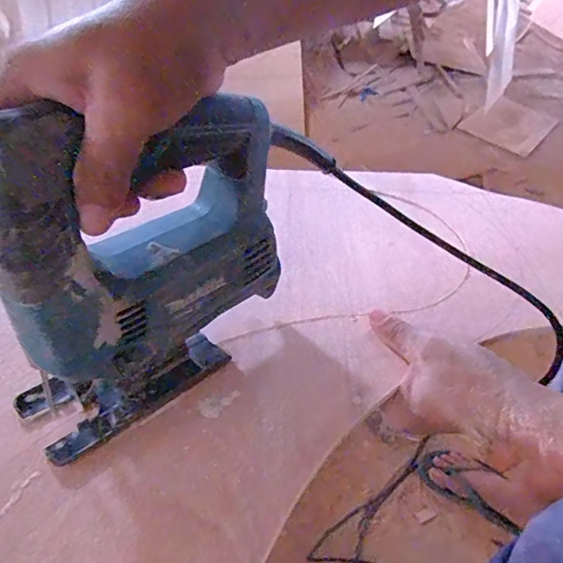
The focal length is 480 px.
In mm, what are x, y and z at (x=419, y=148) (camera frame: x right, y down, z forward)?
(608, -587, 2166)

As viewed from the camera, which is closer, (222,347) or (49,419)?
(49,419)

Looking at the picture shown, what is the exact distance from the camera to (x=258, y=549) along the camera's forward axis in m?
0.269

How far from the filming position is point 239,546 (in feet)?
0.883

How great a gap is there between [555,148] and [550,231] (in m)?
2.054

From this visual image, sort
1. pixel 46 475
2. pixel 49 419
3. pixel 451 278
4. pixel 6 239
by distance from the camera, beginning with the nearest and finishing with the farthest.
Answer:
pixel 6 239
pixel 46 475
pixel 49 419
pixel 451 278

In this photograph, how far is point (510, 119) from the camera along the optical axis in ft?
7.597

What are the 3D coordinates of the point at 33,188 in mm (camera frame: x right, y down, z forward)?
(-112, -42, 216)

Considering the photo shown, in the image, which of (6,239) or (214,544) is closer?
(6,239)

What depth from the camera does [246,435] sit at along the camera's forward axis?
1.064ft

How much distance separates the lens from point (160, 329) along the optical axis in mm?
302

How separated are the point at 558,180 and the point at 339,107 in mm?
1004

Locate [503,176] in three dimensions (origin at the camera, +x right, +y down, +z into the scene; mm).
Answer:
(951, -449, 2102)

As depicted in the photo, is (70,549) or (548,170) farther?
(548,170)

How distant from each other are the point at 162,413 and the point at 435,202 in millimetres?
417

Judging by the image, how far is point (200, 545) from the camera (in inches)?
10.54

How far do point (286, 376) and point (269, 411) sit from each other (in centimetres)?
3.7

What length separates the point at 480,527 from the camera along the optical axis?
3.545 feet

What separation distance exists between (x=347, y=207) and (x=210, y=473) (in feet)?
1.163

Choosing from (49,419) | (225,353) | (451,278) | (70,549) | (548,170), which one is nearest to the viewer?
(70,549)

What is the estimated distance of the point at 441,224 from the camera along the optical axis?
1.814 ft

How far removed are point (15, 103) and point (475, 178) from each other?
209.9cm

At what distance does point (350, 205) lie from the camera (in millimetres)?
564
